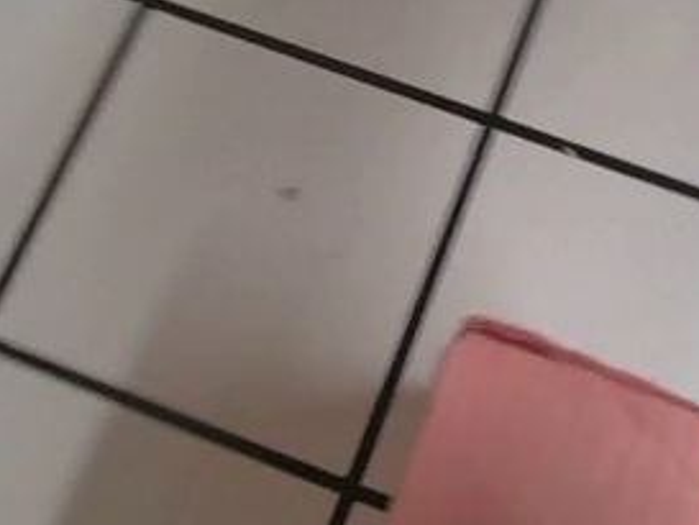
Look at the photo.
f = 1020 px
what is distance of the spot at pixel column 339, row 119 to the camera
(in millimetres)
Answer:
Roughly 266 mm
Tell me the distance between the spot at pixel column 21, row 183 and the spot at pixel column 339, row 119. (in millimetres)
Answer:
Roughly 84 mm
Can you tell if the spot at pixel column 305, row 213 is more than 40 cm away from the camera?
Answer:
No
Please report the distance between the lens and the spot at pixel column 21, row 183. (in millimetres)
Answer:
Roughly 266 mm
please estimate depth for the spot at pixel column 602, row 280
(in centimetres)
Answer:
Roughly 25.1 cm
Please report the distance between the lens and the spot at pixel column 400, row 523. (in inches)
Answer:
Roughly 5.6 in
